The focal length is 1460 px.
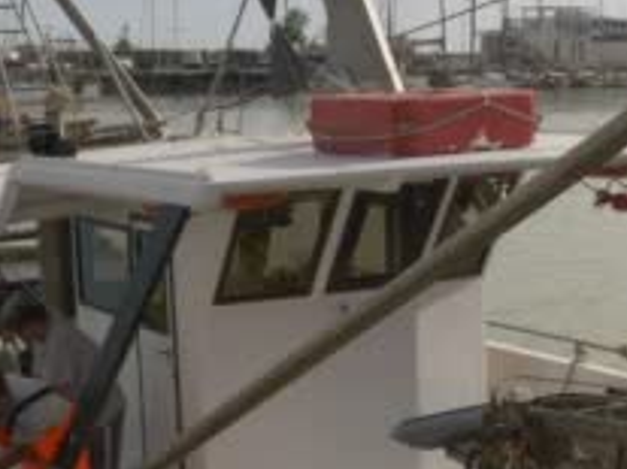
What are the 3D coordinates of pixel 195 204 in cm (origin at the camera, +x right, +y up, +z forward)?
(-47, 12, 591)

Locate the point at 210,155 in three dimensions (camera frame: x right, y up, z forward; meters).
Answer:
(-0.49, 0.38, 7.11)

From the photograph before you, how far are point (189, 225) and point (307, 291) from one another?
0.70 meters

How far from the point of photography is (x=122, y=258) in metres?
7.57

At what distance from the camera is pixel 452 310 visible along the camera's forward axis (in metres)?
7.56

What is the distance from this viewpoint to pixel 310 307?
7.11m

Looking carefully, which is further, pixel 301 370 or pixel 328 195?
pixel 328 195

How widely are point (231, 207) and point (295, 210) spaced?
0.71m

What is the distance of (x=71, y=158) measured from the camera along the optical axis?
705 cm

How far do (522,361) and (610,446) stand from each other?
3.74 metres

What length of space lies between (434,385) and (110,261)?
5.96 ft

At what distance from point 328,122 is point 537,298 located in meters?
17.1

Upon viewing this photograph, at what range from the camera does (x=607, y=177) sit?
24.6 ft

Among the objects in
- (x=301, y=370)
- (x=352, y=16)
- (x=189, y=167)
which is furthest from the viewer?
(x=352, y=16)

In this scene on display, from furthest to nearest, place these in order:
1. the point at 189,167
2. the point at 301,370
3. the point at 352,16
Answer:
the point at 352,16 → the point at 189,167 → the point at 301,370

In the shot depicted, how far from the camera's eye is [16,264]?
45.8 feet

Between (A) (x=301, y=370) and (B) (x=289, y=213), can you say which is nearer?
(A) (x=301, y=370)

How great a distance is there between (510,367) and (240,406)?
370 cm

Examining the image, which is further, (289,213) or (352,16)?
(352,16)

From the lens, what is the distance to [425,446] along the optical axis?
5720 millimetres

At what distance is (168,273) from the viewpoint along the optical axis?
6872mm

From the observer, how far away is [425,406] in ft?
24.4

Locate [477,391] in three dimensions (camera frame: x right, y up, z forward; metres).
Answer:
(0.86, -0.83, 7.68)
